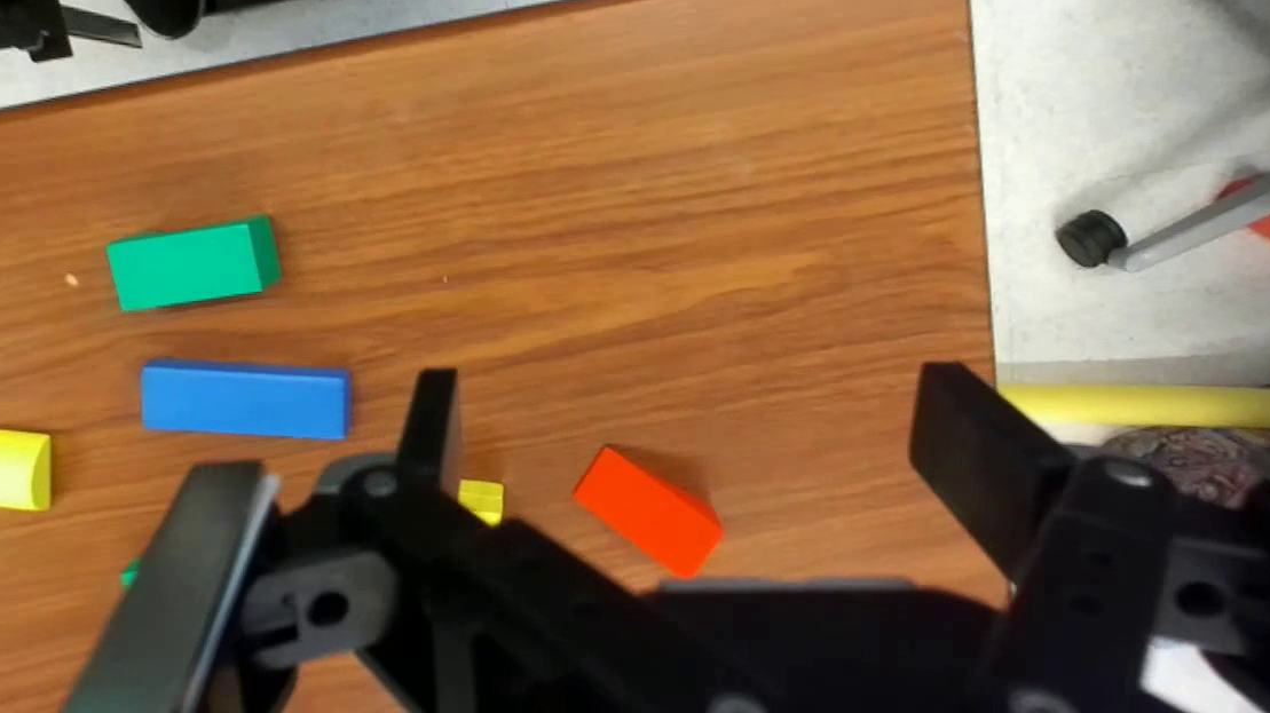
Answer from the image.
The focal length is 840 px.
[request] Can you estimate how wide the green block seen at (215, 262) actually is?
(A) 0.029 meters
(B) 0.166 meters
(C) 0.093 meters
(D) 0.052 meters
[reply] A
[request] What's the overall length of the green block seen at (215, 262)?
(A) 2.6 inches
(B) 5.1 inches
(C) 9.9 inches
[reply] A
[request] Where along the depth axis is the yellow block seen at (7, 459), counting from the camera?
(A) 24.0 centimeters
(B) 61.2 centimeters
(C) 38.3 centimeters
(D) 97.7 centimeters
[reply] C
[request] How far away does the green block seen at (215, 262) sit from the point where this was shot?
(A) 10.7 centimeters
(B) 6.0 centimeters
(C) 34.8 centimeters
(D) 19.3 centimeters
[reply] C
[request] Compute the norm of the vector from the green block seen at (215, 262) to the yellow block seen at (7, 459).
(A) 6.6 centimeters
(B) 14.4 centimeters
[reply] B
